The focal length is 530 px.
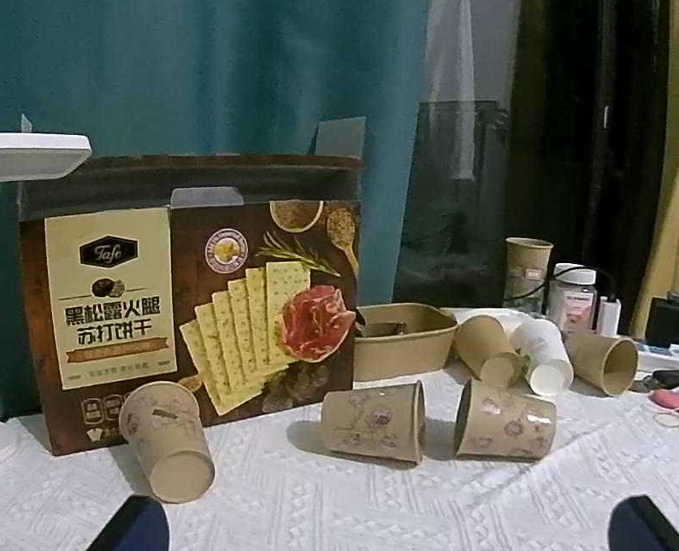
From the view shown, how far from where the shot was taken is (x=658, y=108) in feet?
3.466

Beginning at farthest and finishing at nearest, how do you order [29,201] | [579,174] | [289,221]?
[579,174]
[289,221]
[29,201]

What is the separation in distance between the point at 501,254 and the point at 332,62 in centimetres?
98.8

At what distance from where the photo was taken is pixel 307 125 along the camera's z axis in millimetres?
619

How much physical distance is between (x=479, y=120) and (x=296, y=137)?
1039mm

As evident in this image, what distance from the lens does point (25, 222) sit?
0.379 metres

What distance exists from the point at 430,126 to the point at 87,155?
4.347 feet

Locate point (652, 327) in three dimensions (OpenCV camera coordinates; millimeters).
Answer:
(461, 66, 677)

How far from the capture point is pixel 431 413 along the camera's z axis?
0.543m

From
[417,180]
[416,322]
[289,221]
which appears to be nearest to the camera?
[289,221]

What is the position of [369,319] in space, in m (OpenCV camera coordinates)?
(0.041, 0.060, 0.708)

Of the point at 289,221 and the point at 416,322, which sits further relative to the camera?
the point at 416,322

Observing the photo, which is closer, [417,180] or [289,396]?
[289,396]

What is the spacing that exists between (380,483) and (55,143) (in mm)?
371

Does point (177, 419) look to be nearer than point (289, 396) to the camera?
Yes

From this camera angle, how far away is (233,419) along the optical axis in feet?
1.685

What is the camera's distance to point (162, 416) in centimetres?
39.3

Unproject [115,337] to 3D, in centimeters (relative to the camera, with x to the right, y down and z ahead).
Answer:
(-20.0, 5.0, 43.6)

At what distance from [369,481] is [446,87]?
1.383 meters

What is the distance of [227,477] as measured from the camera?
41.9 centimetres

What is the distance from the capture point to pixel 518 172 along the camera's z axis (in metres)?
1.393

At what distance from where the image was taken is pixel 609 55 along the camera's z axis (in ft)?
3.704

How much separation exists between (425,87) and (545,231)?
1.936ft
